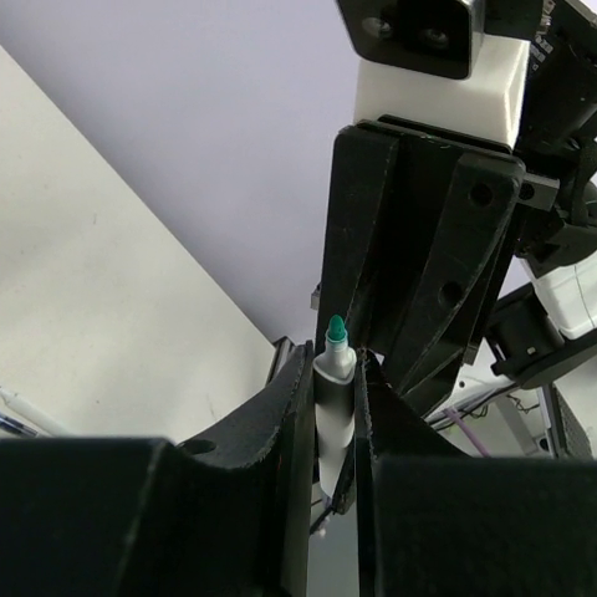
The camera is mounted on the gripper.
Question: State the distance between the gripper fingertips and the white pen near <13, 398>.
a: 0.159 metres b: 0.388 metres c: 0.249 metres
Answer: b

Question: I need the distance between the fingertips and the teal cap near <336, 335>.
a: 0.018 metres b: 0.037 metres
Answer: a

